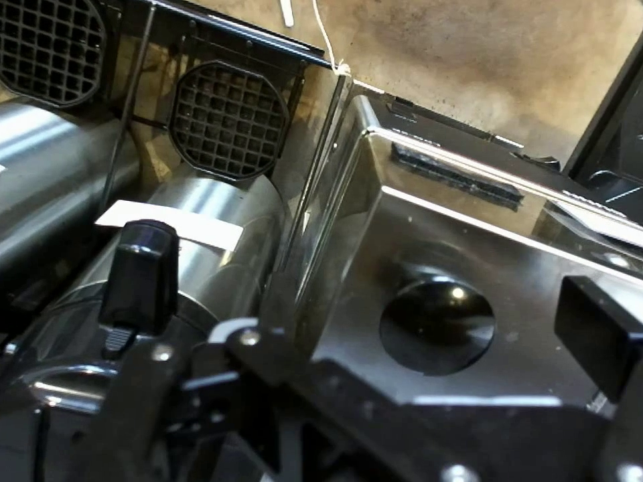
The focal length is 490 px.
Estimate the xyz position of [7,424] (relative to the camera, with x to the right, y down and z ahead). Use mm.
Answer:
(-156, 92, 250)

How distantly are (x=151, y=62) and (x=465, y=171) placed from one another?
42.0cm

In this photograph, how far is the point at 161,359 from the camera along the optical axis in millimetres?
105

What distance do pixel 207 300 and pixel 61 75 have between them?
278mm

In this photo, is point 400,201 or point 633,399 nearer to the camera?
point 633,399

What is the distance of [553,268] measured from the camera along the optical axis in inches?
6.93

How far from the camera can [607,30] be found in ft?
1.69

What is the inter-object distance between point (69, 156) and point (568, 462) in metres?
0.46

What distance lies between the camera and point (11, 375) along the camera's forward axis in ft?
0.83

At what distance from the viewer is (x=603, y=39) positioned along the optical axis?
20.42 inches

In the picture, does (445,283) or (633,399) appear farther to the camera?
(445,283)

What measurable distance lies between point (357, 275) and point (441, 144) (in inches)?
6.62

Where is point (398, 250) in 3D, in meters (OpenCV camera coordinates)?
(0.028, 0.003, 0.179)

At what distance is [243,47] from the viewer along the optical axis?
43.9cm

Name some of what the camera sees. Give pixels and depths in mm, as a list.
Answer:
- round black knob [437, 328]: 186 mm

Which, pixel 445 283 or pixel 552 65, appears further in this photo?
pixel 552 65

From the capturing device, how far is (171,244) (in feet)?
0.89

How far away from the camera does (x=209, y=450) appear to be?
26.8 centimetres
